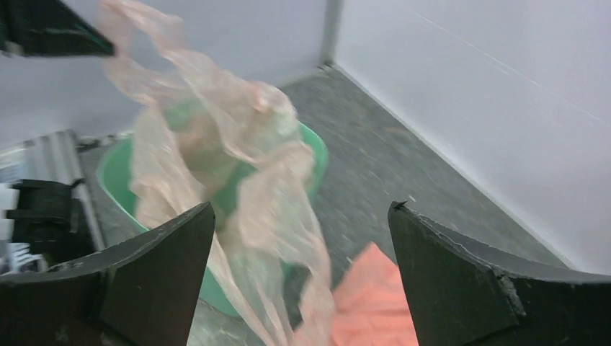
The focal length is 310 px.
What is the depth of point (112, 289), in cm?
7.0
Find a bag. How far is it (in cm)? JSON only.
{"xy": [232, 127], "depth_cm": 34.4}
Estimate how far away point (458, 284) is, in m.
0.083
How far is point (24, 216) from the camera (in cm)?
39.8
